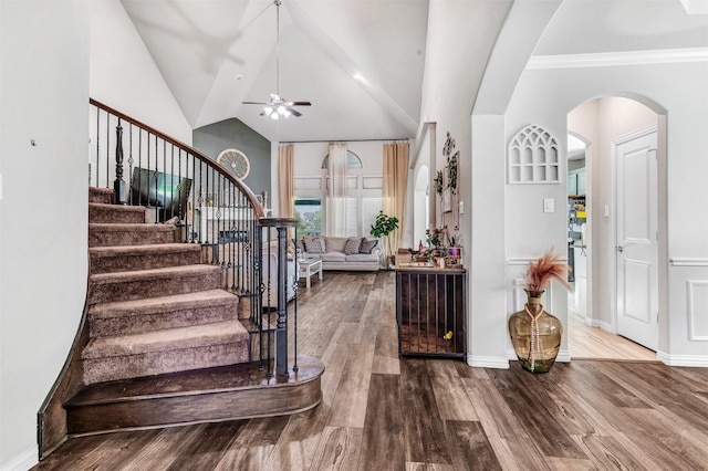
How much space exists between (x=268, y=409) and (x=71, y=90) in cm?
213

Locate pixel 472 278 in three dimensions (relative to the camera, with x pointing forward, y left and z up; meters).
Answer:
(2.75, -0.97, -0.35)

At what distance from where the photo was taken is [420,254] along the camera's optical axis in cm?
425

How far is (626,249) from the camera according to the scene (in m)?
3.37

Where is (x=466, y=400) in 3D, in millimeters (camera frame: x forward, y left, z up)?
(2156, -718, -1057)

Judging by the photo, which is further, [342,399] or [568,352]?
[568,352]

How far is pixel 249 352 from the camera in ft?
7.52

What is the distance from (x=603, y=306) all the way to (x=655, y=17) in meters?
2.69

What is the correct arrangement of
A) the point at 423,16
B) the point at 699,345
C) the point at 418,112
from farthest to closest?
the point at 418,112 > the point at 423,16 > the point at 699,345

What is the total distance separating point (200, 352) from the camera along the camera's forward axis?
217 cm

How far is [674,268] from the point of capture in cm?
272

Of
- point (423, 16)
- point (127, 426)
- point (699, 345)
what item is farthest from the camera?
point (423, 16)

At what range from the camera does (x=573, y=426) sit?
1.87 metres

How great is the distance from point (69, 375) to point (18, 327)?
0.44m

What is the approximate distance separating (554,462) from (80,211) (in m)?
2.86

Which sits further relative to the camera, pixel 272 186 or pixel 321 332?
pixel 272 186

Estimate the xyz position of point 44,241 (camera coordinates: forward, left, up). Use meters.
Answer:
(1.70, 1.55, -0.03)

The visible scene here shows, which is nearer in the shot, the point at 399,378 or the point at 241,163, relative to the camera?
the point at 399,378

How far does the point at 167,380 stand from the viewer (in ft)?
6.57

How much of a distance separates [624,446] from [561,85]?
2606 mm

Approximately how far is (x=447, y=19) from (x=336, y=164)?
617 centimetres

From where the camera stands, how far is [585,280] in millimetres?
3988

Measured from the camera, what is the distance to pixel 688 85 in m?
2.73
